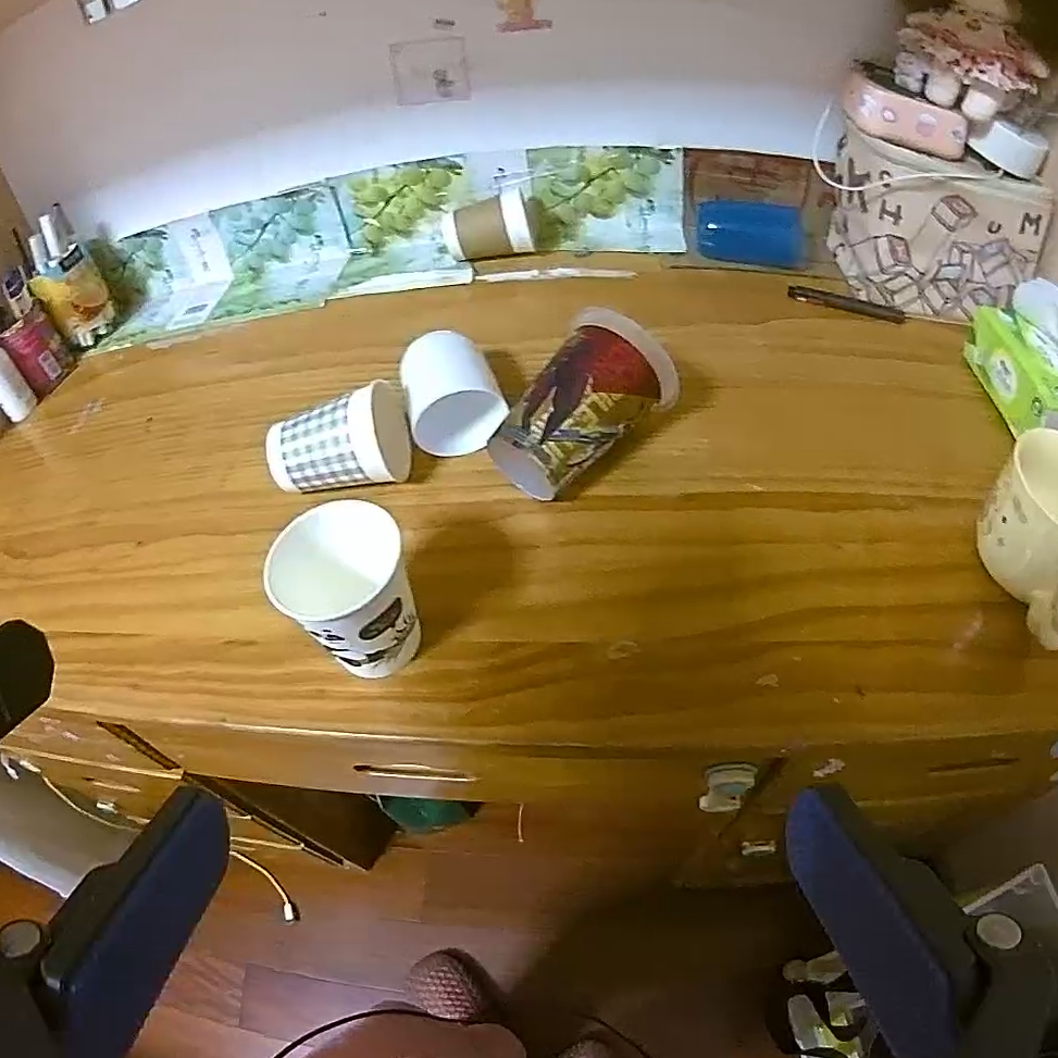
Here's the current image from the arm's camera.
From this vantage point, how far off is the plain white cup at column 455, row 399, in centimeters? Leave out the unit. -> 43.2
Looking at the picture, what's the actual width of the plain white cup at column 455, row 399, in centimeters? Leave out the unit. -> 6.2
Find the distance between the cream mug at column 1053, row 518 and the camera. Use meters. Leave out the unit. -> 0.287
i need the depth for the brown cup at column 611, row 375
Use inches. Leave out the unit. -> 15.7
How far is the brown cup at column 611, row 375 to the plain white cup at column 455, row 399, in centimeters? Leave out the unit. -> 10.5
